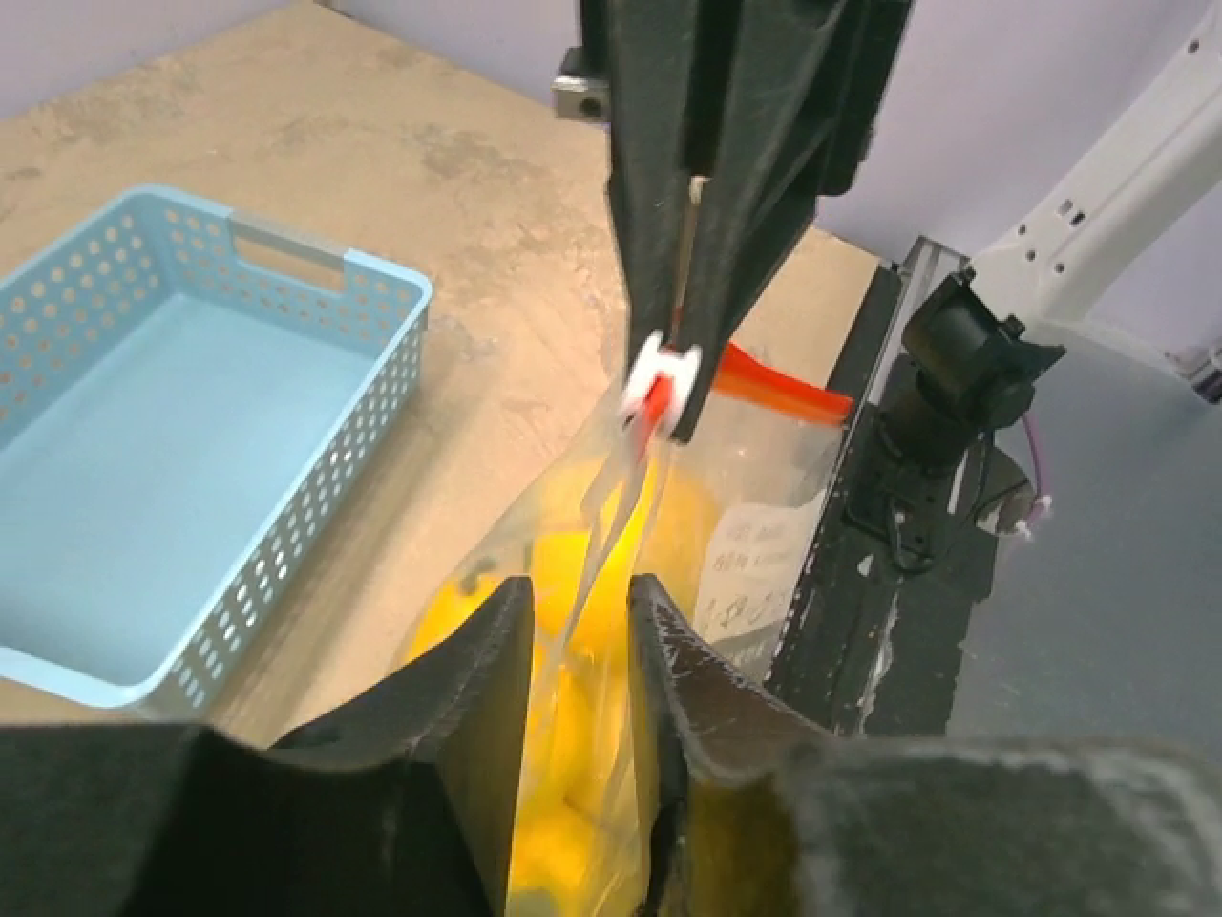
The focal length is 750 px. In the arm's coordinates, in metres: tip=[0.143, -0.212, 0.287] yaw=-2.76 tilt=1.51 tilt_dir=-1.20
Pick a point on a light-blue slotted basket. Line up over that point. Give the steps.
Light-blue slotted basket: at (210, 363)
Where the gripper would land: (499, 861)
Error right in the image ≈ -0.221 m
Error up in the image ≈ 0.292 m
Image right, in the arm's axes = (cos(yaw), sin(yaw)) = (cos(-2.76), sin(-2.76)) = (-0.928, -0.372)
Image up, in the arm's axes = (-sin(yaw), cos(yaw)) = (0.372, -0.928)
Move = error right × image right + error up × image up = -0.221 × (-0.928, -0.372) + 0.292 × (0.372, -0.928) = (0.314, -0.189) m
Goal = tip + move = (0.143, -0.212) + (0.314, -0.189) = (0.457, -0.401) m
Distance to move = √(0.314² + (-0.189)²) = 0.366 m
Lined up before the move (within 0.02 m)? 0.366 ≥ 0.02, so no
